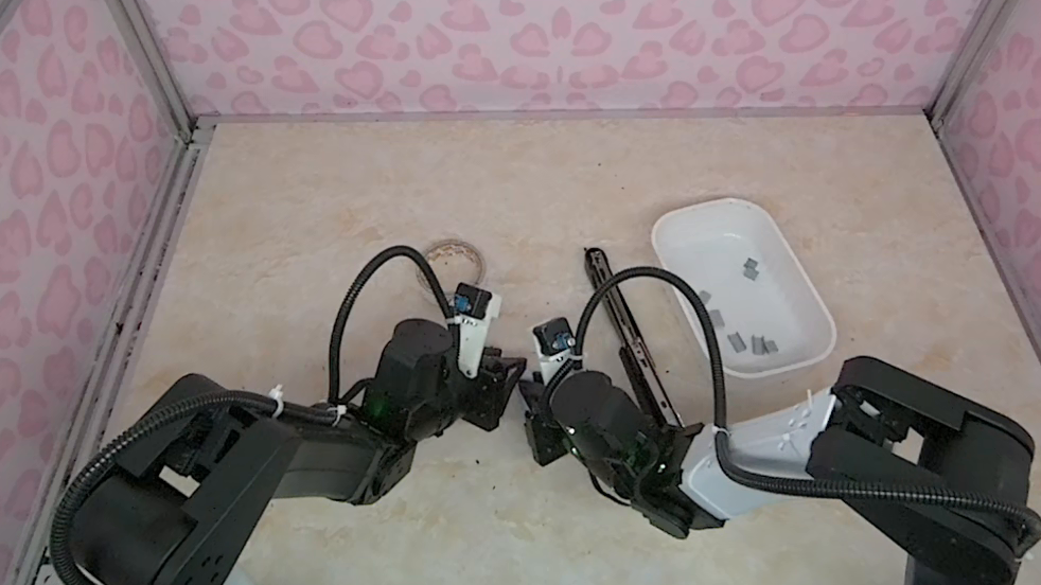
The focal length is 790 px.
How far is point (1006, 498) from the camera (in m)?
0.48
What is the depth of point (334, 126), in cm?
123.4
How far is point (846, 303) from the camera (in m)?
1.02
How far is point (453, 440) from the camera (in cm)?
91.2
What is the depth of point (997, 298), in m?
1.03
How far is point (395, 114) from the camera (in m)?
1.26
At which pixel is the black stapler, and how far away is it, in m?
(641, 371), 0.933 m
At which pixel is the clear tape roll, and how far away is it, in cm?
(448, 259), 106.5 cm
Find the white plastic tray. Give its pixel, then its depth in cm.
(766, 313), 100.8 cm
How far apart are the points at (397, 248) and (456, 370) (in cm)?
17.0
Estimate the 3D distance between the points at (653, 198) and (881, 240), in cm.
31.3
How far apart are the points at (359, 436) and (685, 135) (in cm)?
73.8
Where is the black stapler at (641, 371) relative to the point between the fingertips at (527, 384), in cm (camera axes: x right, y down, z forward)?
13.5, -1.0, 2.1
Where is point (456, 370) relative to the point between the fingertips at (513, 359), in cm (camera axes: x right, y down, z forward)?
-5.9, -1.0, -9.5
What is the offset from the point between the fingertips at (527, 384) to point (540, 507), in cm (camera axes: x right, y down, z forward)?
1.3, 12.1, -5.1
